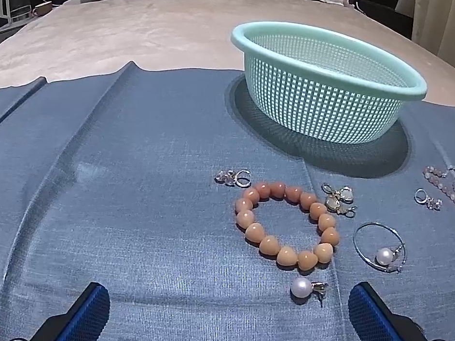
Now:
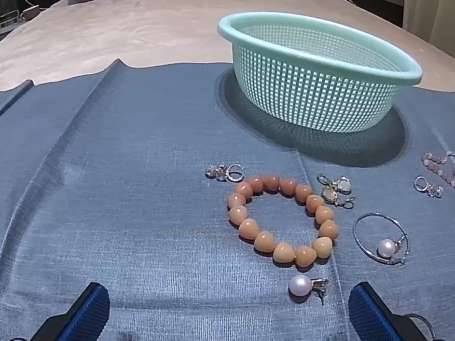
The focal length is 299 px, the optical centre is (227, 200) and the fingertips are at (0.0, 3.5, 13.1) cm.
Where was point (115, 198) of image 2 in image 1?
[126, 198]
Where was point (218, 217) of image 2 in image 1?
[226, 220]
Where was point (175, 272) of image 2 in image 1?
[183, 271]
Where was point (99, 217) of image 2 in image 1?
[111, 215]
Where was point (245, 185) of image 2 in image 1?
[252, 191]
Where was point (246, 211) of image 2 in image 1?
[253, 216]
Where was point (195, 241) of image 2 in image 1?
[203, 242]
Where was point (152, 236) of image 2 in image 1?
[162, 235]
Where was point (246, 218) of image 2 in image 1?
[252, 222]
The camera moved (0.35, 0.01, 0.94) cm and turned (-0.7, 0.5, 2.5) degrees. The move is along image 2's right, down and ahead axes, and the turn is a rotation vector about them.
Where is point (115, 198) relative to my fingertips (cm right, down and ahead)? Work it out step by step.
Same point in image 1: (126, 198)
Lens distortion: small
Without the rotation = (126, 198) rotated by (0.7, -0.5, -2.5) degrees = (123, 199)
Shift in x = 123 - 115 = 8 px, too small to triangulate
Depth ≈ 19.1 cm
Right of the camera ≈ -7.5 cm
Down from the camera ≈ -0.1 cm
From the fingertips = (right, down, depth) - fingertips = (-7.5, -0.1, 19.1) - (0.0, 3.5, 13.1) = (-7.5, -3.6, 6.0) cm
Would closing now pinch that exact spot? no
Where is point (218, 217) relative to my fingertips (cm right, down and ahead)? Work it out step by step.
Same point in image 1: (226, 220)
Lens distortion: small
Without the rotation = (226, 220) rotated by (0.7, -0.5, -2.5) degrees = (224, 216)
Shift in x = 224 - 218 = 6 px, too small to triangulate
Depth ≈ 18.6 cm
Right of the camera = (x - centre x) × depth / focal length = (218 - 227) × 18.6 / 299 = -0.6 cm
Down from the camera = (y - centre y) × depth / focal length = (217 - 200) × 18.6 / 299 = 1.1 cm
From the fingertips = (right, down, depth) - fingertips = (-0.6, 1.1, 18.6) - (0.0, 3.5, 13.1) = (-0.6, -2.4, 5.5) cm
Would closing now pinch that exact spot? no
